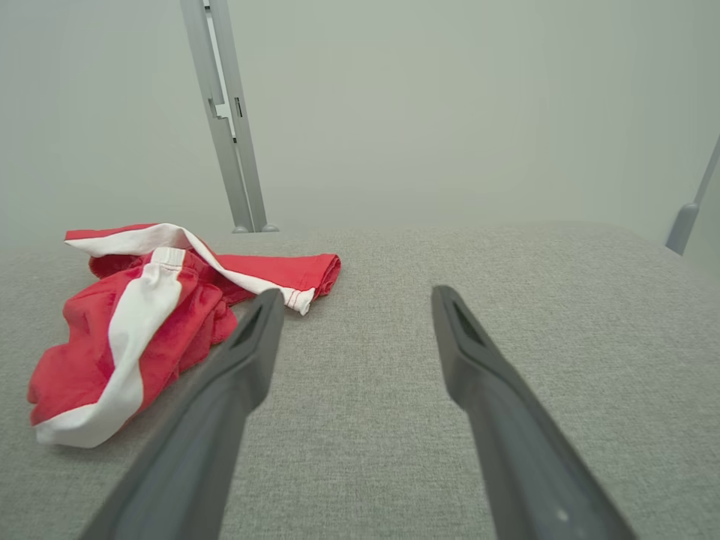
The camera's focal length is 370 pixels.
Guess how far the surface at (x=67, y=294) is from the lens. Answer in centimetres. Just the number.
35
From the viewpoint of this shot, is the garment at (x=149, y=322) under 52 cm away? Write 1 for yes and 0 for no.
1
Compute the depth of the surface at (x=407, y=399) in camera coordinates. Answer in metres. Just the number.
0.24
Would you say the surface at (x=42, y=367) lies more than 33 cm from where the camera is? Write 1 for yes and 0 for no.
0
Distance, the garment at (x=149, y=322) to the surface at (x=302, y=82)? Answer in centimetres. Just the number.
61
